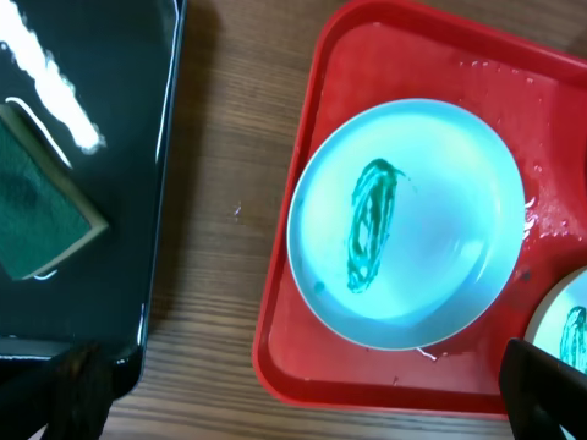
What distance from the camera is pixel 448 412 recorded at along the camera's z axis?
32.6cm

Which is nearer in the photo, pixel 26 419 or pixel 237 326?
pixel 26 419

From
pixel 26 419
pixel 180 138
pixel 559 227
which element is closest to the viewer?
pixel 26 419

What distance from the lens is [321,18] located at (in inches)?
10.47

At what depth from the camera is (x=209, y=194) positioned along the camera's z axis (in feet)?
0.900

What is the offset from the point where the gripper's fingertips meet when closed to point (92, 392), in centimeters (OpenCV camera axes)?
(-4.8, 0.5, -0.5)

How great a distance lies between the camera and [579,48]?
0.301 metres

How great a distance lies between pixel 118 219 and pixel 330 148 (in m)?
0.149

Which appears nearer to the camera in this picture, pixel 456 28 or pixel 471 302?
pixel 456 28

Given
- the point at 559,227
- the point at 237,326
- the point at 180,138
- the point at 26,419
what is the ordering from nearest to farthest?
the point at 26,419 < the point at 180,138 < the point at 237,326 < the point at 559,227

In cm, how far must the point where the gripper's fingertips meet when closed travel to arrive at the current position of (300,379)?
23.1

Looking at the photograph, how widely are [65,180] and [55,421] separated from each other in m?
0.203

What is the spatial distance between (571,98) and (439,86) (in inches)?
4.55

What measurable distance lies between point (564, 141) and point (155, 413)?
15.05 inches

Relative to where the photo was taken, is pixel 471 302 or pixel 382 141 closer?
pixel 382 141

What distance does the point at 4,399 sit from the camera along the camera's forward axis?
6.7cm

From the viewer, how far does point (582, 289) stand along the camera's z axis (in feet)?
1.073

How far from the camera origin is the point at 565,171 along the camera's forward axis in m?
0.316

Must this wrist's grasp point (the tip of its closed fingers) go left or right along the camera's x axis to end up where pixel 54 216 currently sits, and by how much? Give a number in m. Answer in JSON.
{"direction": "left", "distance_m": 0.140}

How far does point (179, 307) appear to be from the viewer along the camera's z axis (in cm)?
28.5

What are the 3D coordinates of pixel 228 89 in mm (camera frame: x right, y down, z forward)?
(-43, -86, 264)

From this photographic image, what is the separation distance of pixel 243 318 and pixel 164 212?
0.314 feet

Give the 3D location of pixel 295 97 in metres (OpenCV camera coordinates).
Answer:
(0.001, -0.084, 0.272)

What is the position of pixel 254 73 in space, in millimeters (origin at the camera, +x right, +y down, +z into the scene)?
(-25, -97, 265)

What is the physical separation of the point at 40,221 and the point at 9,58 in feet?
0.328

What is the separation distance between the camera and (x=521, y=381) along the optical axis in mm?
85

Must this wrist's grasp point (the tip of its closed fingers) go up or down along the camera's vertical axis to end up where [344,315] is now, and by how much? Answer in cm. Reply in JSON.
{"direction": "down", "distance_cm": 3.8}
